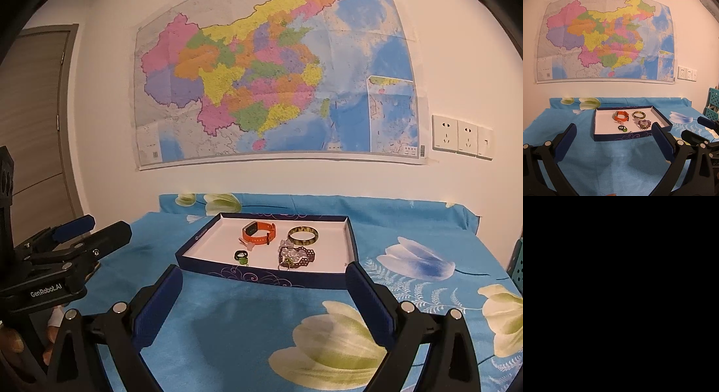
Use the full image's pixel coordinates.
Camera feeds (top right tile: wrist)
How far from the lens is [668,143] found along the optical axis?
0.071m

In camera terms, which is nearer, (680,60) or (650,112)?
(650,112)

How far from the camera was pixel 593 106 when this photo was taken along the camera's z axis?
50.2cm

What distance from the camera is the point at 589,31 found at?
38.4 centimetres

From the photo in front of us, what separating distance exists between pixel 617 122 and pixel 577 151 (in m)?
0.201

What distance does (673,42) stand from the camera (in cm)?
46.8

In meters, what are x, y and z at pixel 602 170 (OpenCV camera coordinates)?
(-0.041, 0.177, 0.170)

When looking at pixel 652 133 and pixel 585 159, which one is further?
pixel 585 159

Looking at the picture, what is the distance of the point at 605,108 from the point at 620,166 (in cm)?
28.5

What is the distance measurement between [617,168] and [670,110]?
0.447m

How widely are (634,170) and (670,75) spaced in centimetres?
57.3

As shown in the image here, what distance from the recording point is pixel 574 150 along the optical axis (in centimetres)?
21.3

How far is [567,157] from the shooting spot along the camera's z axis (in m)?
0.183

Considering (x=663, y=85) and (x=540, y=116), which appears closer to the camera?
(x=540, y=116)

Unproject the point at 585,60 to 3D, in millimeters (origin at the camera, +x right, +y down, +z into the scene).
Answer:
(-187, -200, 440)

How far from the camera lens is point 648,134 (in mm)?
300

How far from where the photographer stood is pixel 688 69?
544 mm
